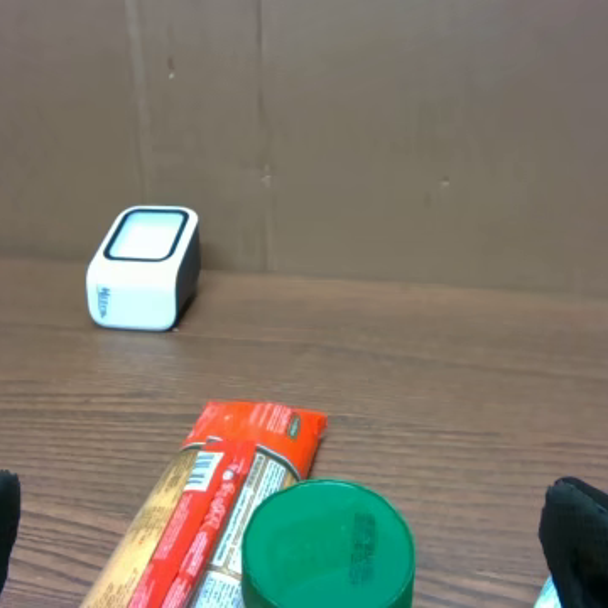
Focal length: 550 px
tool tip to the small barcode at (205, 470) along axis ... 15.9 cm
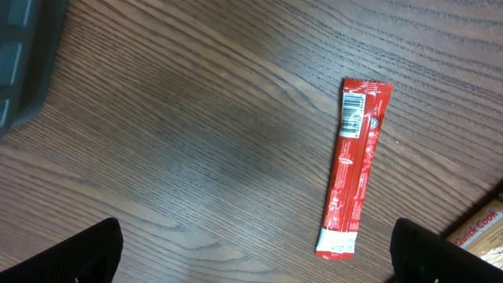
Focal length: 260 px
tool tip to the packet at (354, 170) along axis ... 10.0 cm
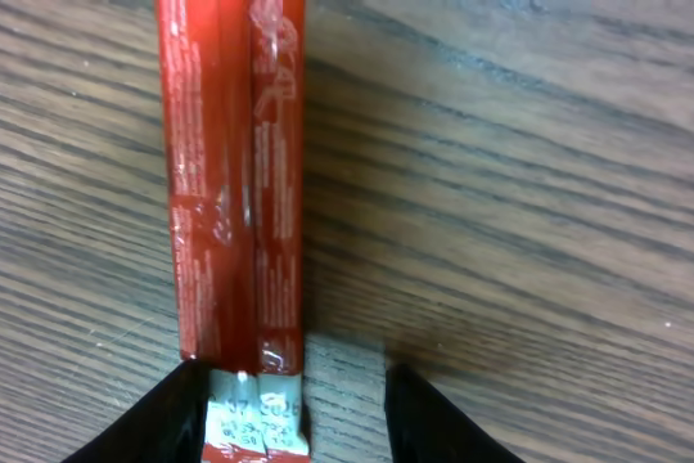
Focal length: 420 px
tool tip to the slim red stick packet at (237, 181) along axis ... 1.1 cm
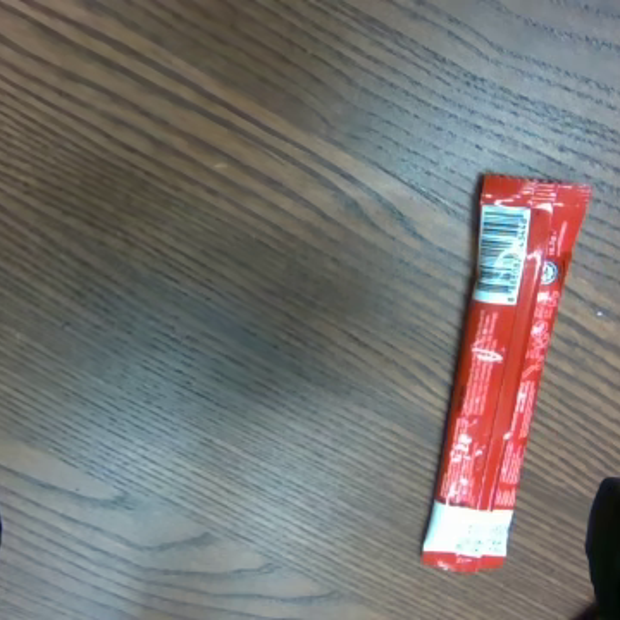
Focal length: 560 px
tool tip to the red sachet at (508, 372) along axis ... 10.2 cm
